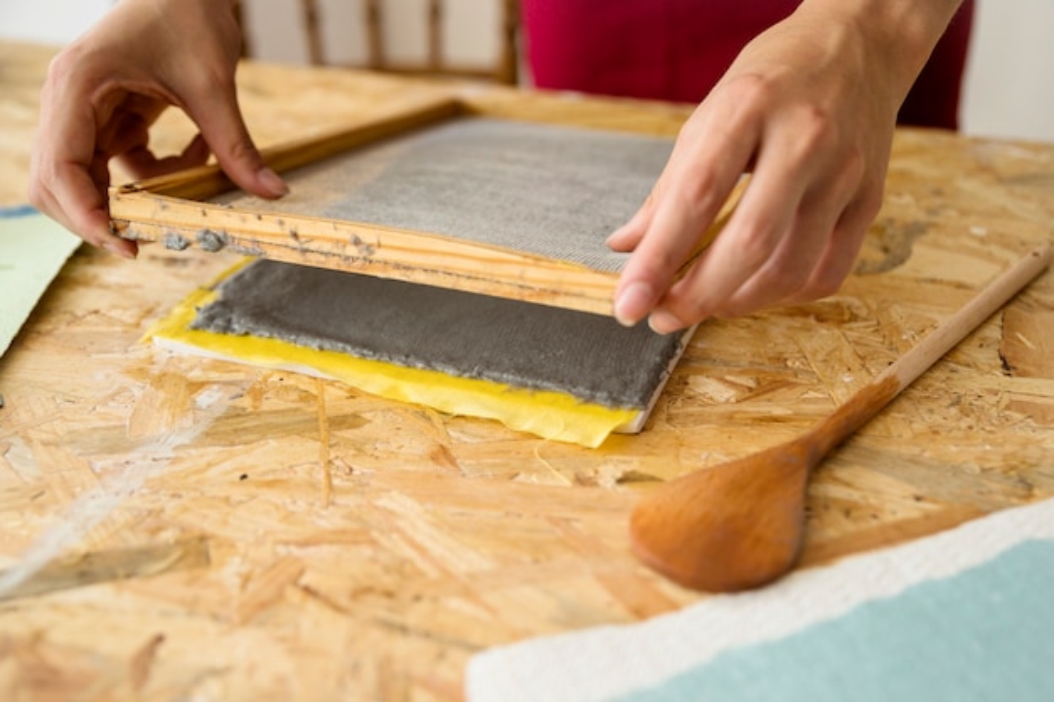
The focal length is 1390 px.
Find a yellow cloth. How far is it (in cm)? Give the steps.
Location: (399, 381)
Endpoints: (157, 324), (628, 425)
Span in pixels = sqrt((628 - 157)^2 + (425 - 324)^2) = 482 px
Real span ≈ 20.6 cm
Depth = focal length * real span / span in pixels = 1390 * 20.6 / 482 = 59.4 cm
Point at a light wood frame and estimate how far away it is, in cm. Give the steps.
Location: (352, 239)
Endpoints: (115, 189), (686, 265)
Span in pixels = sqrt((686 - 115)^2 + (265 - 189)^2) = 576 px
Real span ≈ 23.7 cm
Depth = focal length * real span / span in pixels = 1390 * 23.7 / 576 = 57.2 cm
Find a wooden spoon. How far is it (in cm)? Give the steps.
Location: (775, 480)
Endpoints: (660, 571), (1048, 255)
Span in pixels = sqrt((1048 - 660)^2 + (571 - 255)^2) = 500 px
Real span ≈ 18.4 cm
Depth = focal length * real span / span in pixels = 1390 * 18.4 / 500 = 51.2 cm
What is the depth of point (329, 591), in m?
0.492
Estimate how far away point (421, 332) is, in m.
0.627
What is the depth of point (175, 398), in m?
0.598
